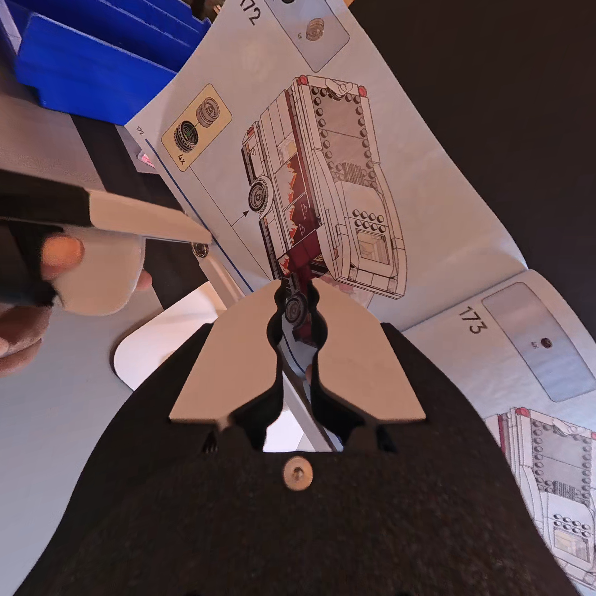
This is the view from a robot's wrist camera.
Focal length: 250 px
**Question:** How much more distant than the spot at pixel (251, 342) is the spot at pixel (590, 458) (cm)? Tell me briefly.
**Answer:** Roughly 2.4 centimetres farther from the camera.

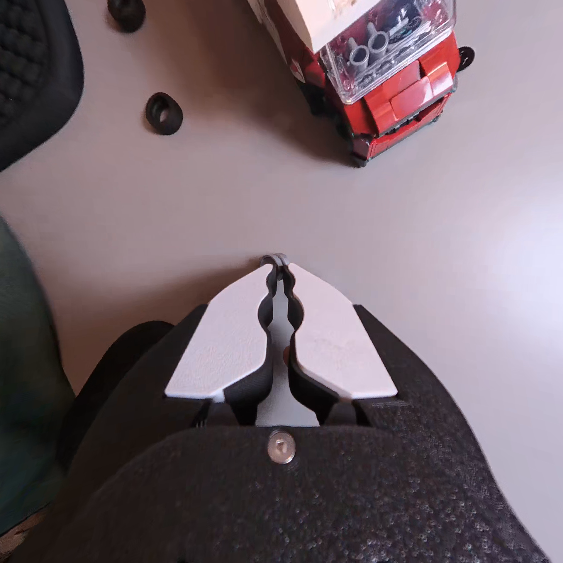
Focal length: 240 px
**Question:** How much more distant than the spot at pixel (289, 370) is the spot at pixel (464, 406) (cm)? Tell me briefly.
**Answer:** Roughly 6.2 centimetres farther from the camera.

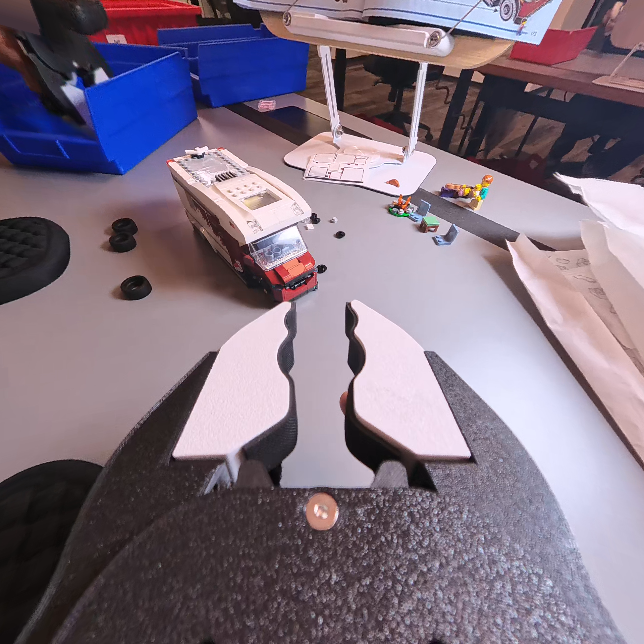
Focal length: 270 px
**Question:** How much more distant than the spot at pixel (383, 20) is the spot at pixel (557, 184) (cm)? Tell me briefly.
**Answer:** Roughly 145.0 centimetres farther from the camera.

